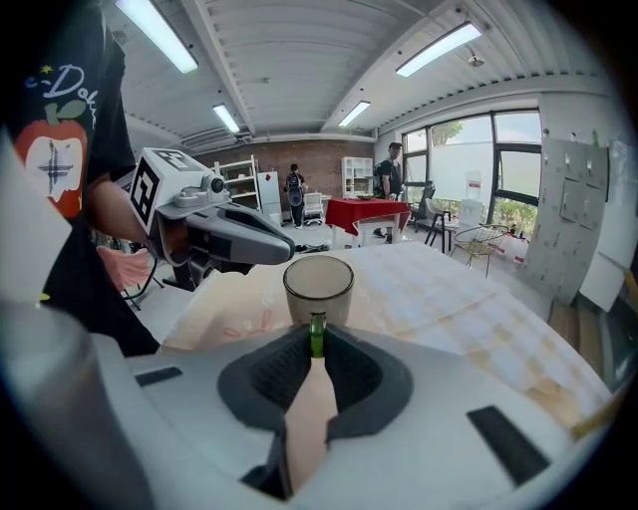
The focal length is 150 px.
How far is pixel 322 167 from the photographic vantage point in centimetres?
435.2

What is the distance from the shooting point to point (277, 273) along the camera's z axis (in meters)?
0.327

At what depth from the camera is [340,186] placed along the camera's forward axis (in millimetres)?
4649

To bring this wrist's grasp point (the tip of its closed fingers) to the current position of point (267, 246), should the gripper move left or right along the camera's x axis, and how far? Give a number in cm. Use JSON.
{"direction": "left", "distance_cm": 3.7}

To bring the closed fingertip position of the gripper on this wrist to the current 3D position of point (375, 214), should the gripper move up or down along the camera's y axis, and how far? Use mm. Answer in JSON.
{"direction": "up", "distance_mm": 412}

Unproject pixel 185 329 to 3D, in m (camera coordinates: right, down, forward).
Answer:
(-0.206, 0.120, 0.175)

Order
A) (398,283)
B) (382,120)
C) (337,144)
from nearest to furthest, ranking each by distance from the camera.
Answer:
(398,283)
(382,120)
(337,144)

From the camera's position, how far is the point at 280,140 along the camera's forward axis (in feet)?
12.148

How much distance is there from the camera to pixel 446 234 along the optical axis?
2.475 metres

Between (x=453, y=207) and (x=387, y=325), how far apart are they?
12.821 feet

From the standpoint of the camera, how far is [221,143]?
3.246m

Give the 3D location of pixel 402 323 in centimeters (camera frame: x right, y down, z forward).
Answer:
(11.6, 9.7, 18.0)

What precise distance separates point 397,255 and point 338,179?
483.8 centimetres

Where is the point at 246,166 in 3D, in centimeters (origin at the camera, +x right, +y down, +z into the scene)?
(-201.3, -245.0, 370.8)

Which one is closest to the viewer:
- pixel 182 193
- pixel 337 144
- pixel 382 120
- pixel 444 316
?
pixel 182 193

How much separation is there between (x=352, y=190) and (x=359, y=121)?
6.917ft

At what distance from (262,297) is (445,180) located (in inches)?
164.74

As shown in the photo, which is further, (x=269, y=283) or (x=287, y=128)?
(x=287, y=128)

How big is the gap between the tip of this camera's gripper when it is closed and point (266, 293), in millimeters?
178

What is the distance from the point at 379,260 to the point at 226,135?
474.0cm

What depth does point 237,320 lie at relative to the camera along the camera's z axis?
0.201 metres

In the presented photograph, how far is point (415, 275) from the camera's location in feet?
0.910

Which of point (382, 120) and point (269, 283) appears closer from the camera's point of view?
point (269, 283)

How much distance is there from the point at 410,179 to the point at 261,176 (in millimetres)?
4171

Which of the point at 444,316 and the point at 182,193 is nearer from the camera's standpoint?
the point at 182,193

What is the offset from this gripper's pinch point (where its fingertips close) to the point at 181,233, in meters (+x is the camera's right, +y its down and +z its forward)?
(-0.122, -0.071, 0.007)

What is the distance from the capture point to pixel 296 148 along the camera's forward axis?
400.6 centimetres
